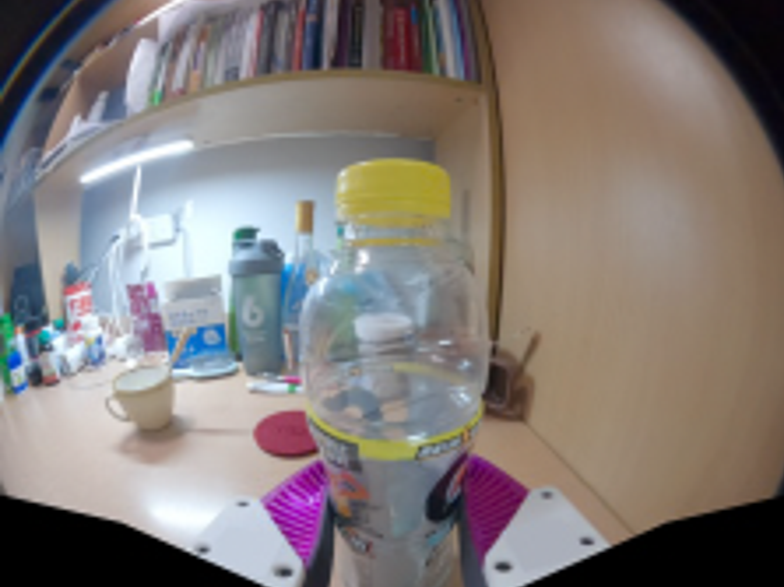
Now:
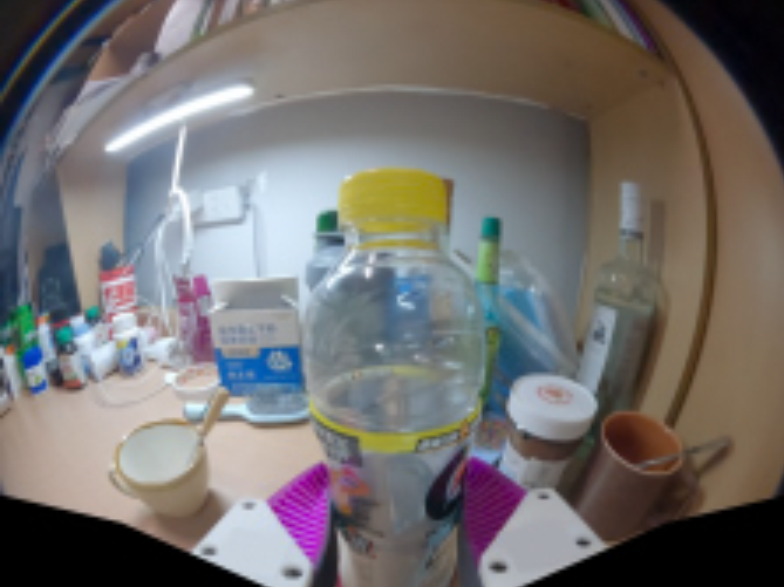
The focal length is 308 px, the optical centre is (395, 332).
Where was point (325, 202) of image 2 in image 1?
[238, 220]
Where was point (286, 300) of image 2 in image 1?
[214, 291]
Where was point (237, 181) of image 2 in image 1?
[169, 210]
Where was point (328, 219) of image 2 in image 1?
[243, 232]
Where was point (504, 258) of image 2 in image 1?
hidden
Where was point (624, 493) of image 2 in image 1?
hidden
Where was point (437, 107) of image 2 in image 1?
[319, 143]
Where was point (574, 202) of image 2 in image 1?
hidden
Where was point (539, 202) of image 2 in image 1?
hidden
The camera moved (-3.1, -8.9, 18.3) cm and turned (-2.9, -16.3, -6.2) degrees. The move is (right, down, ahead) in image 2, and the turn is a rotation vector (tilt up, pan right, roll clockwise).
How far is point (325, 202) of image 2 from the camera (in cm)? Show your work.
Match in image 1: (238, 220)
Lens distortion: too large to triangulate
Estimated depth ≈ 54.5 cm
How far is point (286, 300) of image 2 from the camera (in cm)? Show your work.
Match in image 1: (214, 291)
Lens distortion: too large to triangulate
Estimated depth ≈ 38.9 cm
